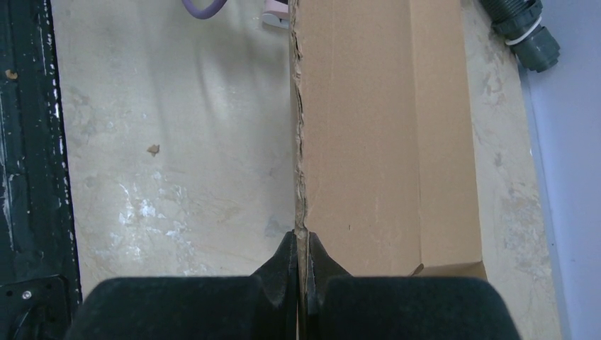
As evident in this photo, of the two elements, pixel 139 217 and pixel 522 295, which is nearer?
pixel 139 217

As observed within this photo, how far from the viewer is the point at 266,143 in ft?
1.43

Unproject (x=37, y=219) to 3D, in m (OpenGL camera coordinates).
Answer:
(-0.329, -0.056, -0.372)

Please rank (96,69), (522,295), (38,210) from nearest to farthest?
(38,210)
(96,69)
(522,295)

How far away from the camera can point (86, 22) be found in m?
0.40

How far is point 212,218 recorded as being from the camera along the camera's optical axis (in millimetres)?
415

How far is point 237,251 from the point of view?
419 millimetres

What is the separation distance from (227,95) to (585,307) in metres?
0.67

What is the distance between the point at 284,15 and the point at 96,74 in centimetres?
26.2

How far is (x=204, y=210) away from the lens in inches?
16.31

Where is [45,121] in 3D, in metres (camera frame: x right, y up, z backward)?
(-0.327, 0.065, -0.382)

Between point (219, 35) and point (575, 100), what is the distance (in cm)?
56.0

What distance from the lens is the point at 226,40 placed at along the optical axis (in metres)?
0.43

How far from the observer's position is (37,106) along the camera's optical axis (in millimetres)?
381

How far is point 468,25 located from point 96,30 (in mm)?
565

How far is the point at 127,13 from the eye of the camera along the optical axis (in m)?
0.41

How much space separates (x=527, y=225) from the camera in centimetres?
51.3

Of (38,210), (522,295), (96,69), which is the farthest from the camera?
(522,295)

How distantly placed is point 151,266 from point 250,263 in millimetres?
127

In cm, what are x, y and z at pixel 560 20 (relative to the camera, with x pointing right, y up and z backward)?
(41.3, 24.7, -49.2)

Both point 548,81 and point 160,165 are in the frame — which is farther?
point 548,81

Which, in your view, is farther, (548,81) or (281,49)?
(548,81)

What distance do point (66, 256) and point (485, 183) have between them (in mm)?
609
